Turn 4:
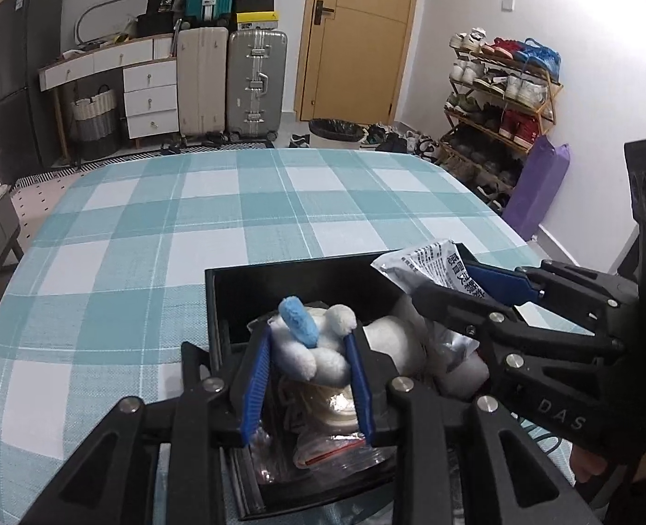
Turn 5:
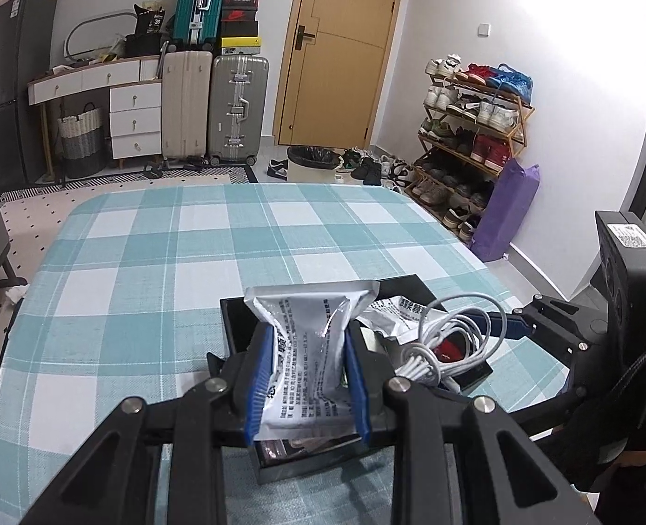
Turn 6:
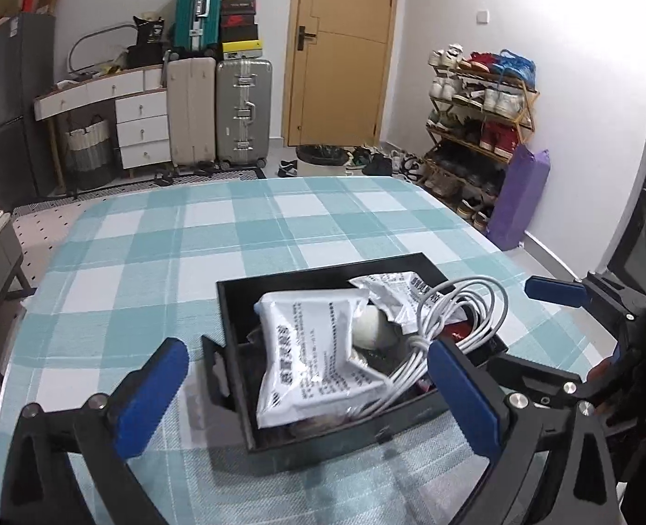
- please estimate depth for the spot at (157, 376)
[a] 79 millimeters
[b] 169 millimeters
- a
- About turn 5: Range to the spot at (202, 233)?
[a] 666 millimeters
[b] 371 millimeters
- b
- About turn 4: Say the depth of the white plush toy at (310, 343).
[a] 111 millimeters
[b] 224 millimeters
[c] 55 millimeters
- a
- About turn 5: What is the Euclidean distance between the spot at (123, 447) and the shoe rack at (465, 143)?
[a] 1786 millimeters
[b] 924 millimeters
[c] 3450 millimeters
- a
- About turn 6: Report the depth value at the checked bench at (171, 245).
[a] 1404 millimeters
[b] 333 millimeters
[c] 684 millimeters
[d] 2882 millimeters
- b
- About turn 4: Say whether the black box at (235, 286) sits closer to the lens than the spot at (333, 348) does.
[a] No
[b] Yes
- a
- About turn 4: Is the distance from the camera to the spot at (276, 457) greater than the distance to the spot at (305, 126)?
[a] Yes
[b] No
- b
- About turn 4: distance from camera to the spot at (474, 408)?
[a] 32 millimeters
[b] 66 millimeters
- b
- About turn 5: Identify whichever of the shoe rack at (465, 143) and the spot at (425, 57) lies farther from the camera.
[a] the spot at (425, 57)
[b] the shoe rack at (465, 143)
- a
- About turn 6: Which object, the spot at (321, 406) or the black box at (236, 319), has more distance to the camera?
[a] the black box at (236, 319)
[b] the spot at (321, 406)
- a
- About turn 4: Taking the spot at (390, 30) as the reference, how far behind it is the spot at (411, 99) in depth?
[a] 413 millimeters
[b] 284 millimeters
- a
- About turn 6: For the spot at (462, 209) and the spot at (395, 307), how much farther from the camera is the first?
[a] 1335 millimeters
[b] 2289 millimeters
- a
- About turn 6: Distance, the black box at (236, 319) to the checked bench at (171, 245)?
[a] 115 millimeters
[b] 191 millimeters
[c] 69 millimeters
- b
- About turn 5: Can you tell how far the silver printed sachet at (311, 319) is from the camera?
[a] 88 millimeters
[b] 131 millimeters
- b
